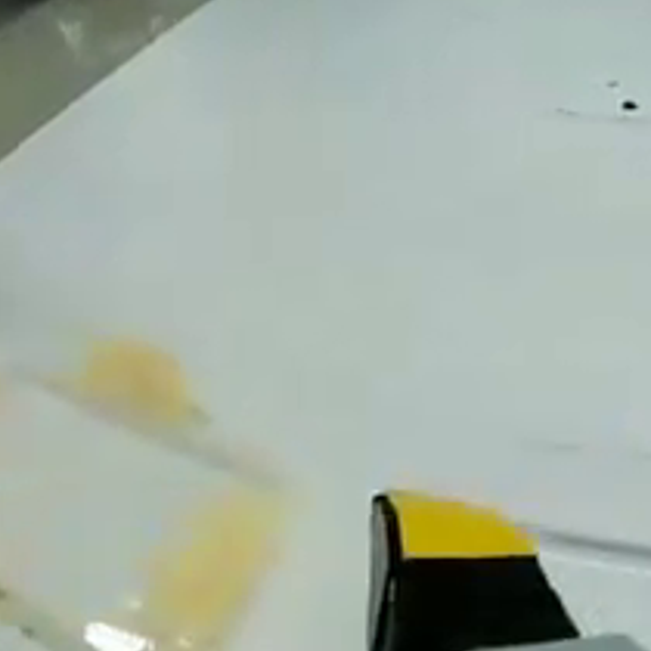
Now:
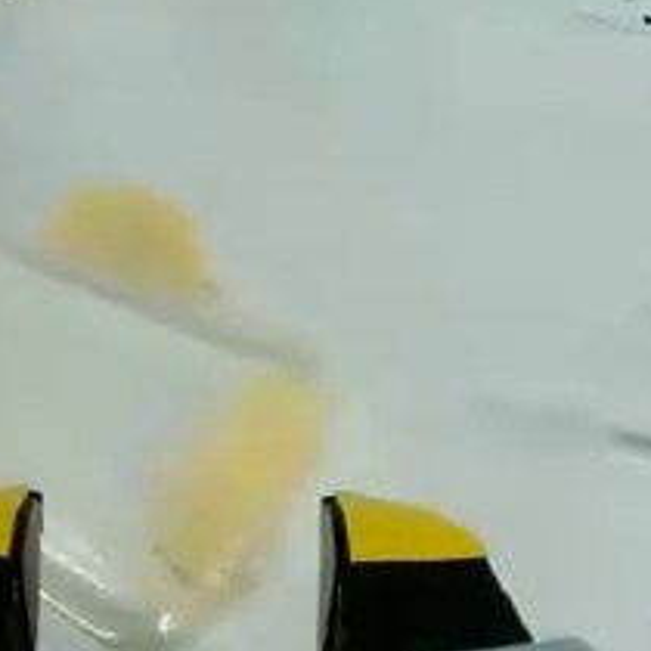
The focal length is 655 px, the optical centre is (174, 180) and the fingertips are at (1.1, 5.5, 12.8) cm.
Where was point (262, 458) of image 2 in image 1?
[237, 553]
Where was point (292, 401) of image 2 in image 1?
[264, 508]
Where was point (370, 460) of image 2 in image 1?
[324, 555]
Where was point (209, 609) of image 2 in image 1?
out of view
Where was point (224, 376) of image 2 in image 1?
[212, 489]
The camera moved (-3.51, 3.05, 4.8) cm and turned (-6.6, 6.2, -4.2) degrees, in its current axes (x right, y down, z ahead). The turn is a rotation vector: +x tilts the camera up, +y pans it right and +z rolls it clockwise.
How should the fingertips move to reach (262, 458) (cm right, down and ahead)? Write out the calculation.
Same point in image 1: (237, 553)
Lens distortion: noticeable, but triangulation still works here
Corrected for the turn = (237, 553) rotated by (6.6, -6.2, 4.2) degrees = (141, 459)
Shift in x = 141 - 262 = -121 px
Pixels from centre = 141 - 174 = -33 px
Depth = (focal length * move right - pixels from centre * move ahead) / shift = (655 * (-3.51) - (-33) * 4.8) / (-121) = (-2299.05 - (-158.4)) / (-121) = -2140.65 / (-121) = 17.7 cm
Right of the camera ~ 2.6 cm
Down from the camera ~ 8.1 cm
From the fingertips = (right, down, depth) - fingertips = (2.6, 8.1, 17.7) - (1.1, 5.5, 12.8) = (1.5, 2.6, 4.9) cm
Between the fingers? no
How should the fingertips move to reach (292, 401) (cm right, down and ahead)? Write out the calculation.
Same point in image 1: (264, 508)
Lens distortion: noticeable, but triangulation still works here
Corrected for the turn = (264, 508) rotated by (6.6, -6.2, 4.2) degrees = (170, 419)
Shift in x = 170 - 292 = -122 px
Pixels from centre = 170 - 174 = -4 px
Depth = (focal length * move right - pixels from centre * move ahead) / shift = (655 * (-3.51) - (-4) * 4.8) / (-122) = (-2299.05 - (-19.2)) / (-122) = -2279.85 / (-122) = 18.7 cm
Right of the camera ~ 3.6 cm
Down from the camera ~ 6.6 cm
From the fingertips = (right, down, depth) - fingertips = (3.6, 6.6, 18.7) - (1.1, 5.5, 12.8) = (2.5, 1.1, 5.9) cm
Between the fingers? no
